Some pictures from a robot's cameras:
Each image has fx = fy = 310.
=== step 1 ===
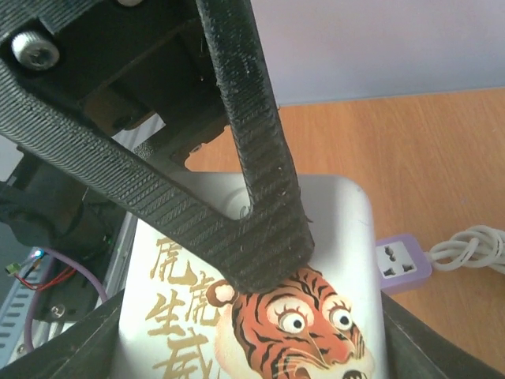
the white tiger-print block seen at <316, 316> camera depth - 6.1 cm.
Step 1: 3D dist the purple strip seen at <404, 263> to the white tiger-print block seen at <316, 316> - 28.3 cm.
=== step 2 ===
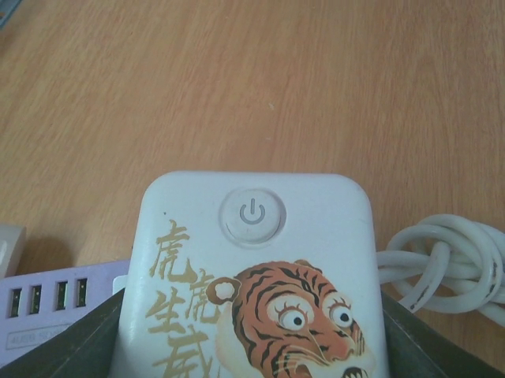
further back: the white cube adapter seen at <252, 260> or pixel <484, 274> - Pixel <484, 274>.
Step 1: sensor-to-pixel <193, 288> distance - 6.4 cm.
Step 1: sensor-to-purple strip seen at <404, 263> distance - 30.3 cm.
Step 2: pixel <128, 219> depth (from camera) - 18.5 cm.
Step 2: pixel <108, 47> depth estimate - 24.0 cm.
